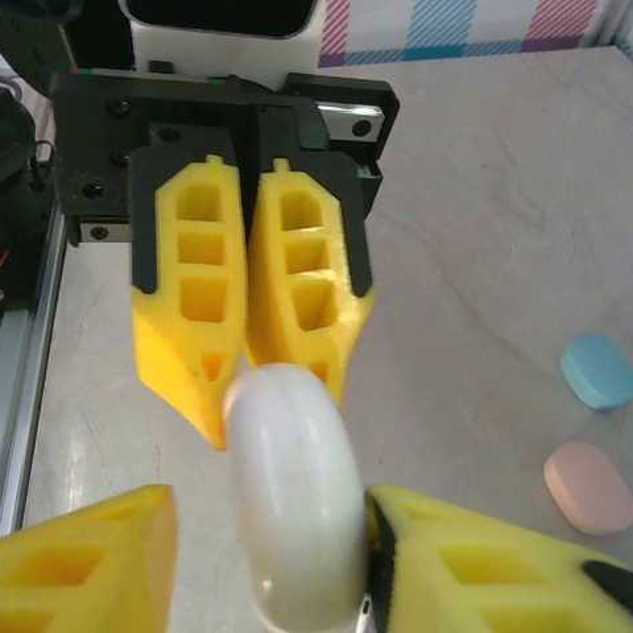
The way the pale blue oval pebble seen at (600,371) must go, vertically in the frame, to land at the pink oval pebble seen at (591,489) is down.
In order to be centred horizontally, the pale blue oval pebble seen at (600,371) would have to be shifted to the left.
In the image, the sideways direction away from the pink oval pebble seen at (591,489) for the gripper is left.
